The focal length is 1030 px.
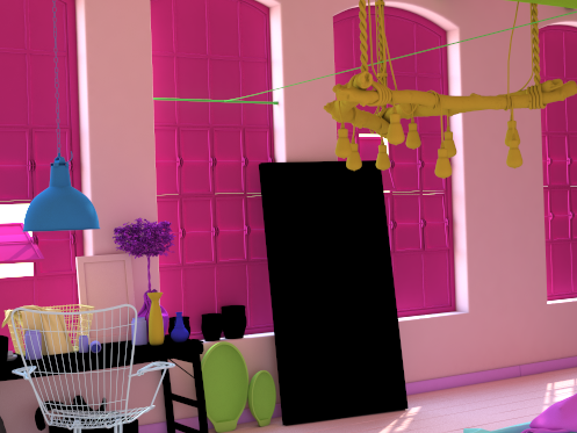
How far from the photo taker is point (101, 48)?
26.7ft

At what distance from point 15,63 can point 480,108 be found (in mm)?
3755

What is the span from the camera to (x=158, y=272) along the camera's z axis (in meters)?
8.38

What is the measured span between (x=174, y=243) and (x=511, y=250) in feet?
12.0

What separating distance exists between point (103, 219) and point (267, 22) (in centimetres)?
238

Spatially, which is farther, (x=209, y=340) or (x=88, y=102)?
(x=209, y=340)

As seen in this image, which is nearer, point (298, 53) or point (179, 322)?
point (179, 322)

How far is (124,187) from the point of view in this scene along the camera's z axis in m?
8.23

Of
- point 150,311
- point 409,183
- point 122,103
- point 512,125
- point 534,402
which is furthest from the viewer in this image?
point 409,183

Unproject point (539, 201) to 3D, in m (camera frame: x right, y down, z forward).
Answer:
(2.62, -0.16, 10.61)

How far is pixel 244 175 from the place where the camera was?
9032 mm

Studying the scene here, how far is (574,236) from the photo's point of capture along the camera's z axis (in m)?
11.2

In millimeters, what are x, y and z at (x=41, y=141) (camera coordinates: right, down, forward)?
(-1911, -586, 8117)

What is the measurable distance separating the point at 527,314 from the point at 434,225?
141cm

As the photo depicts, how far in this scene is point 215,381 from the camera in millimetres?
8591

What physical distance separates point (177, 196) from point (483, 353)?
358 cm

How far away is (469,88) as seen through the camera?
33.2ft

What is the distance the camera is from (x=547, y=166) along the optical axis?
11.0 metres

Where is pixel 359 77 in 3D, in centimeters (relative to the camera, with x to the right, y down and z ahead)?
(38, -75, 555)

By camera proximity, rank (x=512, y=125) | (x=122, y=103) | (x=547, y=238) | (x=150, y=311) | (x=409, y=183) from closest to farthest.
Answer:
(x=512, y=125), (x=150, y=311), (x=122, y=103), (x=409, y=183), (x=547, y=238)

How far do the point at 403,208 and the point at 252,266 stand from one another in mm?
1754

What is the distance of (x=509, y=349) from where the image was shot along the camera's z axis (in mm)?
10361

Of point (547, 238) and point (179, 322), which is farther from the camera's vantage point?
point (547, 238)
